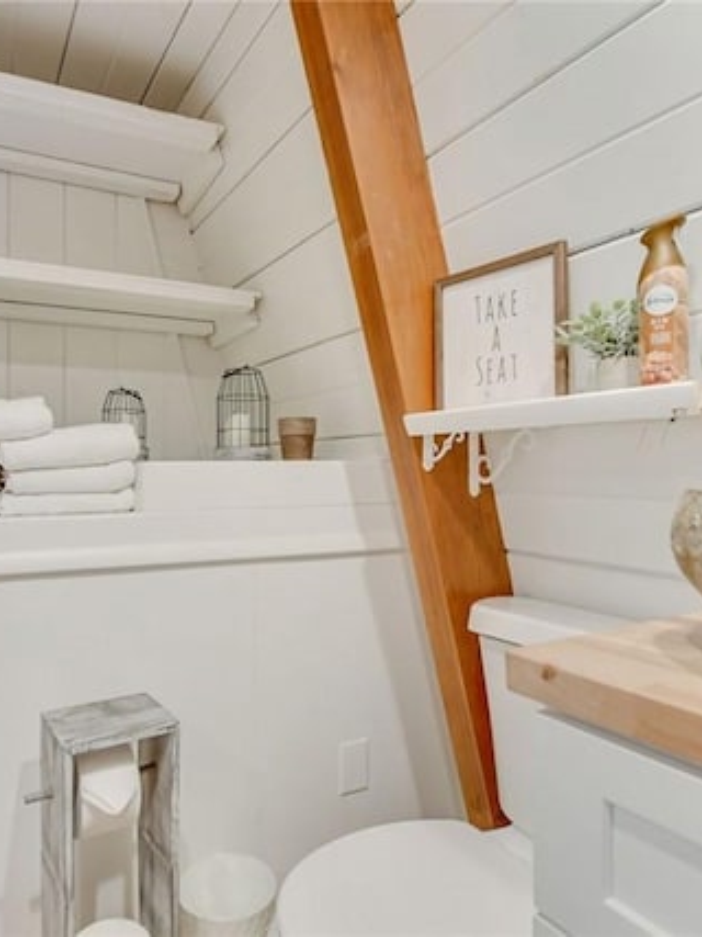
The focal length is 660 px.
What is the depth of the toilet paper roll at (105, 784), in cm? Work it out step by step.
Edges: (108, 748), (108, 831)
Real size ~ 12.0 cm
Size in the image = 831 - 748 = 83 px
Distance = focal length * real size / size in the image = 660 * 12.0 / 83 = 95.4 cm
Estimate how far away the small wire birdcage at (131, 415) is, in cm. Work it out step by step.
Edges: (136, 389), (139, 459)
Real size ~ 18.7 cm
Size in the image = sqrt((139 - 136)**2 + (459 - 389)**2) = 70 px
Distance = focal length * real size / size in the image = 660 * 18.7 / 70 = 176.3 cm
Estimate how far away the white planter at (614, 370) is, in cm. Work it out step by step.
Edges: (594, 372), (639, 372)
Real size ~ 5.9 cm
Size in the image = 639 - 594 = 45 px
Distance = focal length * real size / size in the image = 660 * 5.9 / 45 = 86.5 cm
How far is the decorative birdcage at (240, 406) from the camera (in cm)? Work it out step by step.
Edges: (243, 365), (243, 459)
Real size ~ 25.8 cm
Size in the image = 459 - 365 = 94 px
Distance = focal length * real size / size in the image = 660 * 25.8 / 94 = 181.1 cm
